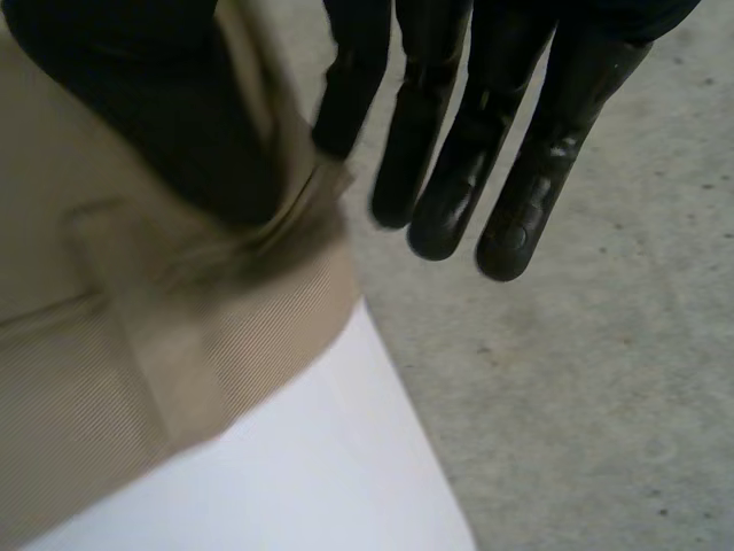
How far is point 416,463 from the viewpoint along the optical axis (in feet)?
1.698

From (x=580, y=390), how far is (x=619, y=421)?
5.1 cm

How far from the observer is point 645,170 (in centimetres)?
44.4

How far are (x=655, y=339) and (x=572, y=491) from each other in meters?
0.196

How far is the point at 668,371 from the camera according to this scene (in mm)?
462

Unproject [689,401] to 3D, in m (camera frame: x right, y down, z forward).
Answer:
(0.336, 0.133, 0.459)

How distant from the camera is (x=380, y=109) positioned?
51.1 centimetres

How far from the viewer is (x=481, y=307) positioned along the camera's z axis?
0.510 metres

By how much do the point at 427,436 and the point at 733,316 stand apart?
344 millimetres

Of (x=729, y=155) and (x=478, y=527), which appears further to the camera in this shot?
(x=478, y=527)

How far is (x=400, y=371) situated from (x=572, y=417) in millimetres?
197

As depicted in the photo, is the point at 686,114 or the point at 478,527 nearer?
the point at 686,114

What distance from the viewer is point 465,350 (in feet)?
1.712

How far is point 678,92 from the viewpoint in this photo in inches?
16.80

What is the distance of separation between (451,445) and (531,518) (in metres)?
0.122

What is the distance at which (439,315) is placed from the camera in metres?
0.525

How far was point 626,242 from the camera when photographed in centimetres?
45.7

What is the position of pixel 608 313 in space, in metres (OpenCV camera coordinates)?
(0.258, 0.044, 0.471)

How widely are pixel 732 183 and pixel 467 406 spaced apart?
34.9cm

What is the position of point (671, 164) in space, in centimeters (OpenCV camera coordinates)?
(30.1, -10.4, 43.6)
